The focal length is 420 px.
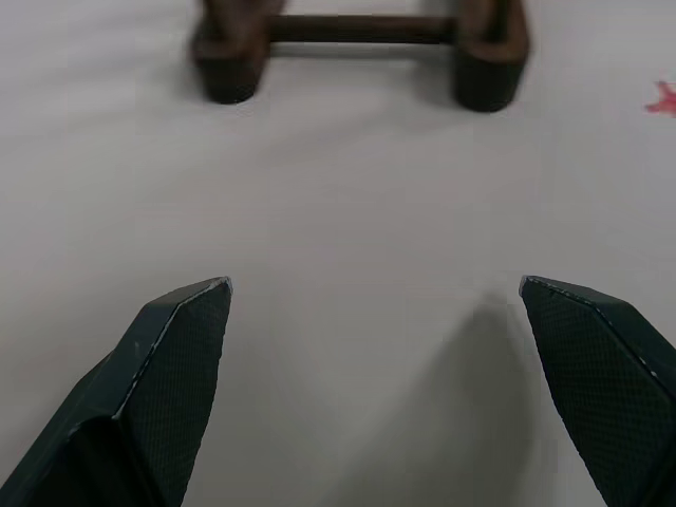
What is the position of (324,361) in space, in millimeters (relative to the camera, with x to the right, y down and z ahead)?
(-3, 26, 103)

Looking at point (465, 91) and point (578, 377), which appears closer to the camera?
point (578, 377)

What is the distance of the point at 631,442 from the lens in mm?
64

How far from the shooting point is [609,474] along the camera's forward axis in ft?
0.224

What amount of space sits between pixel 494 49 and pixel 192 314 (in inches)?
5.03

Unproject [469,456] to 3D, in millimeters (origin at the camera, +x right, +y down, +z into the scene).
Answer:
(29, 45, 92)

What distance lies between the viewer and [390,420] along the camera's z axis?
0.096m

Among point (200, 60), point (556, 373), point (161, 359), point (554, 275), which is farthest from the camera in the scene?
point (200, 60)

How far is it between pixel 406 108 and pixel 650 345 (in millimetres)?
113

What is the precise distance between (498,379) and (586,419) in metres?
0.026

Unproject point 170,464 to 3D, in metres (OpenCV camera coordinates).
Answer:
(-0.027, 0.034, 0.066)

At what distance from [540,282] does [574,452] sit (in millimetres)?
38

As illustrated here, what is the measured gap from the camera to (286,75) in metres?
0.166

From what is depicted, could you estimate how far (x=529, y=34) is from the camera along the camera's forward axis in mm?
144

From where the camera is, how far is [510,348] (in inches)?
4.11

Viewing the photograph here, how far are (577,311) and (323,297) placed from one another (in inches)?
2.33

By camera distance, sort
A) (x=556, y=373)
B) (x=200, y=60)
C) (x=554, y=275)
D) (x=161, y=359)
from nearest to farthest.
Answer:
1. (x=161, y=359)
2. (x=556, y=373)
3. (x=554, y=275)
4. (x=200, y=60)

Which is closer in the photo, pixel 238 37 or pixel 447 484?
pixel 447 484

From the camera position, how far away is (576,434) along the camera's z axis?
79 millimetres

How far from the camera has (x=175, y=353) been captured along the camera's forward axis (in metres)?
0.070

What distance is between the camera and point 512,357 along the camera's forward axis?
0.103m

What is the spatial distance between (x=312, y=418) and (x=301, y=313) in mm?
26

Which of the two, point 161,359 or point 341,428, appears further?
point 341,428
